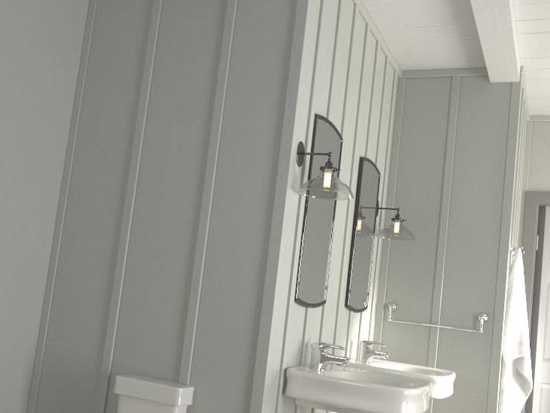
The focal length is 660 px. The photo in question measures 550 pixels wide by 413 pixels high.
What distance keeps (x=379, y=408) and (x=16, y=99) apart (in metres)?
2.02

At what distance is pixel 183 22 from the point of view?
3072 millimetres

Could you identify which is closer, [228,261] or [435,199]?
[228,261]

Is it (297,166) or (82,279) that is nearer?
(297,166)

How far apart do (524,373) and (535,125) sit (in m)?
1.99

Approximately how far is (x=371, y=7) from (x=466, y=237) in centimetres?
153

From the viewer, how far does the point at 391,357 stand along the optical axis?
165 inches

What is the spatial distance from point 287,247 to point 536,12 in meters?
1.86

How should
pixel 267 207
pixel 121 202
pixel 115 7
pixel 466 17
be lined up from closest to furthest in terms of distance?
pixel 267 207 → pixel 121 202 → pixel 115 7 → pixel 466 17

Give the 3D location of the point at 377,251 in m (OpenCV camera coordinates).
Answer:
(0.64, 0.28, 4.19)

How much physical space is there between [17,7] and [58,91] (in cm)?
43

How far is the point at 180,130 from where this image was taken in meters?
2.98

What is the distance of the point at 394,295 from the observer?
426 centimetres

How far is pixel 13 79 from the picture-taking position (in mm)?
2862

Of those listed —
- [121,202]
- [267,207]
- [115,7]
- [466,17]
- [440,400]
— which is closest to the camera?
[267,207]

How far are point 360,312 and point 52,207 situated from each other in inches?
73.1

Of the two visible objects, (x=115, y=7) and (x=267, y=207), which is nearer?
(x=267, y=207)

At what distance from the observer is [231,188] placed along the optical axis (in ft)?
9.29

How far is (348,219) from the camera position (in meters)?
3.55

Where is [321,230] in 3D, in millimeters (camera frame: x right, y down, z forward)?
(219, 113, 3129)

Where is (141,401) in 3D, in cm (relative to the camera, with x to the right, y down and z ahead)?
(-55, 80, 268)

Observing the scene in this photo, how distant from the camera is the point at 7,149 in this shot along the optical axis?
112 inches

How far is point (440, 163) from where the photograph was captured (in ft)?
14.1
